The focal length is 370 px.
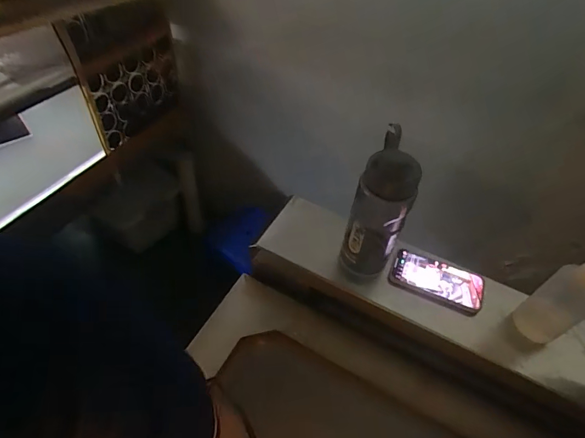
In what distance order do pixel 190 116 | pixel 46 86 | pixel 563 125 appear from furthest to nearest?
pixel 190 116
pixel 563 125
pixel 46 86

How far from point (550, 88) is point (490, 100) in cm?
17.6

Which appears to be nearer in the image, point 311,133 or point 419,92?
point 419,92

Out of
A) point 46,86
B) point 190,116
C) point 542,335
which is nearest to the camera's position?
point 542,335

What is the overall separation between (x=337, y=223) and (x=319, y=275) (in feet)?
0.395

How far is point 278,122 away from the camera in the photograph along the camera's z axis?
5.112 ft

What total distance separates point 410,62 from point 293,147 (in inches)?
23.63

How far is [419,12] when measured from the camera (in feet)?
3.366

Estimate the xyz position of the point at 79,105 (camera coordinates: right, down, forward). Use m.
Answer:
(-0.653, -0.349, 1.138)

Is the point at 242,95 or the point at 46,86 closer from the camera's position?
the point at 46,86

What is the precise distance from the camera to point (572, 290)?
56.2 centimetres

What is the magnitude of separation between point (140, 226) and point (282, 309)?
3.581 ft

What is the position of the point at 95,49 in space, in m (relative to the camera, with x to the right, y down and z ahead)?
(-0.600, -0.519, 1.130)

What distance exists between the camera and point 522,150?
1347 mm

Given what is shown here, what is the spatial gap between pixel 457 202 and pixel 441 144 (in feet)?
0.779

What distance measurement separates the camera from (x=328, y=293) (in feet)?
2.316

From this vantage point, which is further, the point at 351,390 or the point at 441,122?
the point at 441,122

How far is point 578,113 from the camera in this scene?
4.070 ft

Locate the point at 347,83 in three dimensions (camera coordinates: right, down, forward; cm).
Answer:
(19.7, -48.7, 133.0)

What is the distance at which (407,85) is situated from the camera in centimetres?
127.4

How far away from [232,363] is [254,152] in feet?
3.800

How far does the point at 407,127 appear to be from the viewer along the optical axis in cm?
139.6

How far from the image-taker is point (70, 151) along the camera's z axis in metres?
1.471
